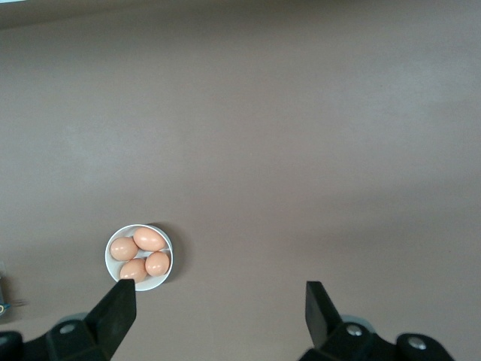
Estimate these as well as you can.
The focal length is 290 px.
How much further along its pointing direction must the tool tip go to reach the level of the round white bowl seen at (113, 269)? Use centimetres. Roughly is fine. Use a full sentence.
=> Depth-wise, along the approach, the round white bowl seen at (113, 269) lies in front of the fingers by 33 centimeters.
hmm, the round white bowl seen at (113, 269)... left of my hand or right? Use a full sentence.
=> The side of the gripper that the round white bowl seen at (113, 269) is on is the left.
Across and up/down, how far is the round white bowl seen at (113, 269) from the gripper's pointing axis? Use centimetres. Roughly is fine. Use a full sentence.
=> To line the gripper up with the round white bowl seen at (113, 269) in its own frame, it should move 21 centimeters left and 13 centimeters down.
